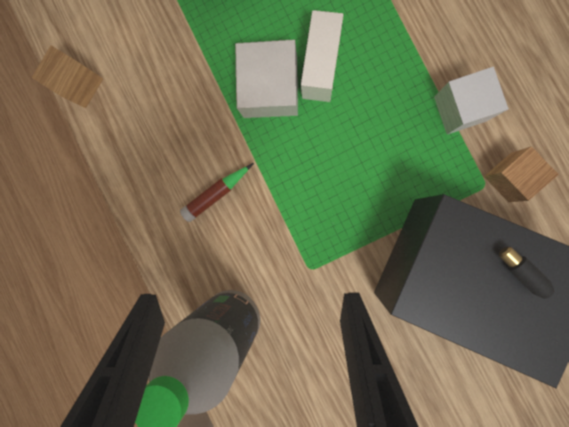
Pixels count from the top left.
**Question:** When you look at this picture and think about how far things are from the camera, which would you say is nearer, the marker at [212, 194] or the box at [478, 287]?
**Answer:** box

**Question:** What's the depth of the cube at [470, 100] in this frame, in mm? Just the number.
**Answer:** 337

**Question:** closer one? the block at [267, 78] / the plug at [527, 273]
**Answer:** plug

